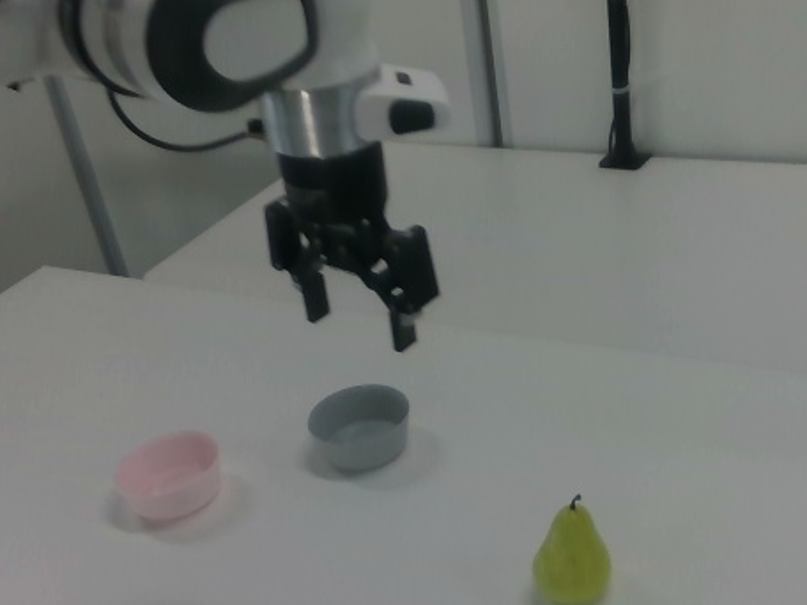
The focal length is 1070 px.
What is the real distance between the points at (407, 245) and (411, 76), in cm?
11.6
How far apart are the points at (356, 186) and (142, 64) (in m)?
0.179
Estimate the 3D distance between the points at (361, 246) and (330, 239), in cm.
3.2
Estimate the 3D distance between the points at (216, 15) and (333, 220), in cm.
18.6
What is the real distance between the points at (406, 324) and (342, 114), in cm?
17.1
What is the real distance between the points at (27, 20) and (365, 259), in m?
0.270
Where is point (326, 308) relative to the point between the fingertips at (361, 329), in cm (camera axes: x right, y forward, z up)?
-3.2, 2.4, 1.9
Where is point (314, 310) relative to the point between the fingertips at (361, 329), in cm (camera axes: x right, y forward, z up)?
-4.0, 1.2, 1.6
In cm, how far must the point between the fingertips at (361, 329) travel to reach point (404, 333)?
5.5
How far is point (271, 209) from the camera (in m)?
0.824
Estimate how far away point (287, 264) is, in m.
0.858
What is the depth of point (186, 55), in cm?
60.9
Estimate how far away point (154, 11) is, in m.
0.598
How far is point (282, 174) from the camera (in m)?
0.761
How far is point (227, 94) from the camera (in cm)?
63.5
